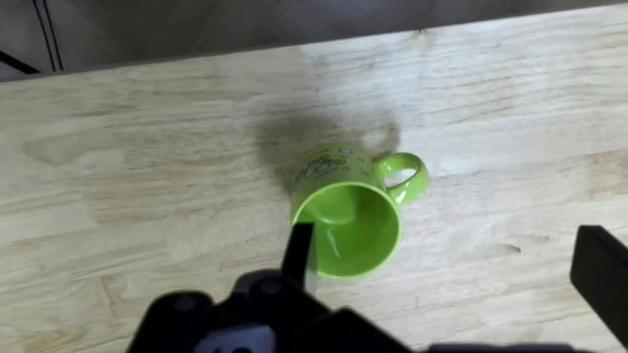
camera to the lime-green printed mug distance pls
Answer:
45.4 centimetres
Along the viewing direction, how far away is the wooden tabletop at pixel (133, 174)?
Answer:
44.0 centimetres
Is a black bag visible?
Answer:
no
